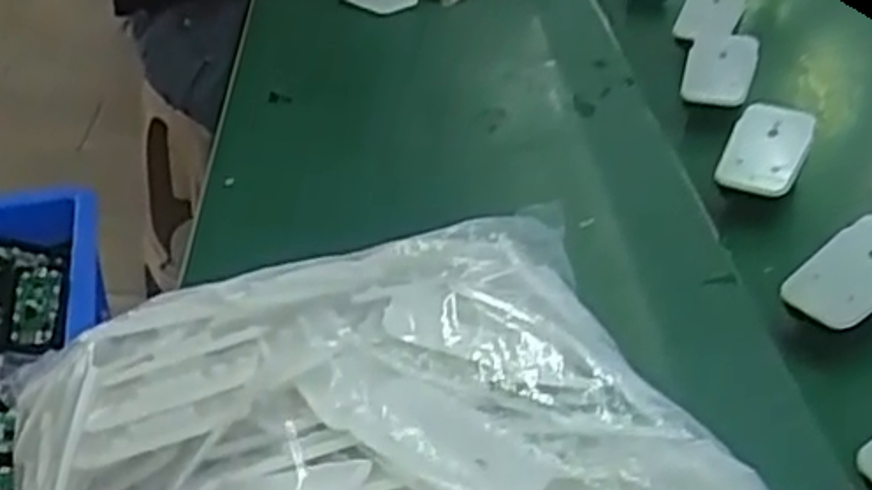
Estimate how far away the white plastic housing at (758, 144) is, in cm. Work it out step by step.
Opposite edges: (783, 107), (748, 193)
Real size ~ 5.2 cm
Size in pixels = sqrt((783 - 748)**2 + (193 - 107)**2) = 93 px
Focal length ~ 1060 px
Depth = focal length * real size / size in pixels = 1060 * 5.2 / 93 = 59.3 cm
